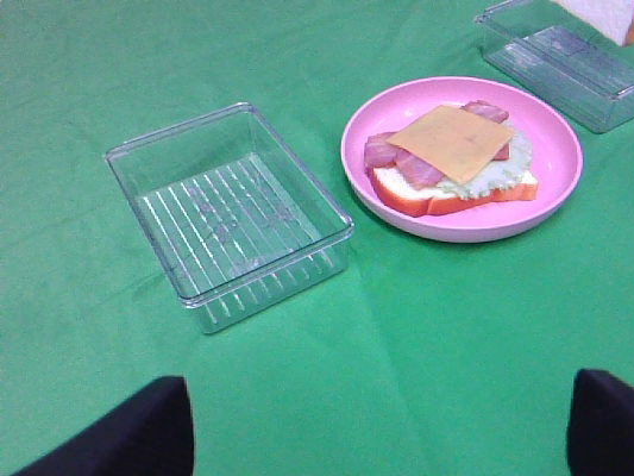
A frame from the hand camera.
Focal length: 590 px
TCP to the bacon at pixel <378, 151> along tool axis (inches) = 16.6
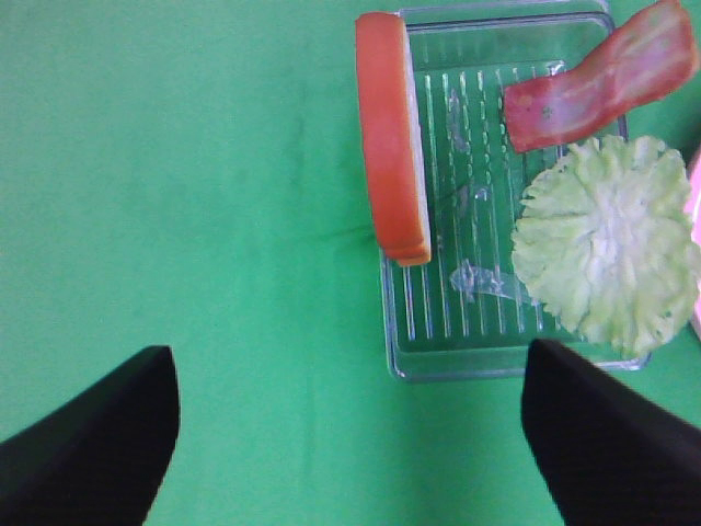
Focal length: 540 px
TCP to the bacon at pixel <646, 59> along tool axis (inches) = 6.9
